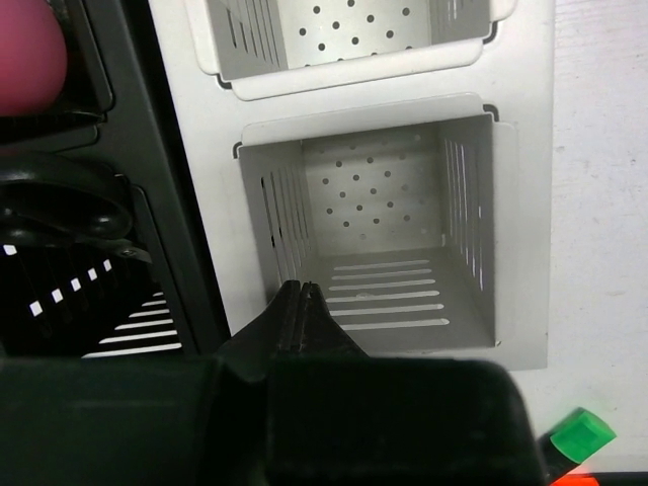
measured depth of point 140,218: 13 cm
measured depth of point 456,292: 17 cm
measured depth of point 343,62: 11 cm
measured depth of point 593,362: 27 cm
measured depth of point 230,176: 12 cm
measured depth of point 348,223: 25 cm
